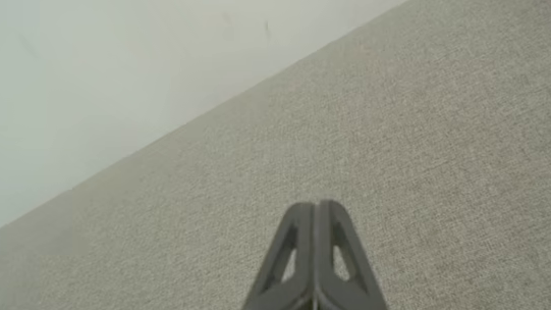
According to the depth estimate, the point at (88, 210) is 452 millimeters from the camera.
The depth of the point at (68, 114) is 721 millimeters.
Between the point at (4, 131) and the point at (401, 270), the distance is 695 millimeters.
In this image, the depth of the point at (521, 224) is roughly 183 millimeters.
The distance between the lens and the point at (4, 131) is 744 millimeters.
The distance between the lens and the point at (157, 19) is 639 millimeters.
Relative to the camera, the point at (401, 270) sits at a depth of 199 millimeters.
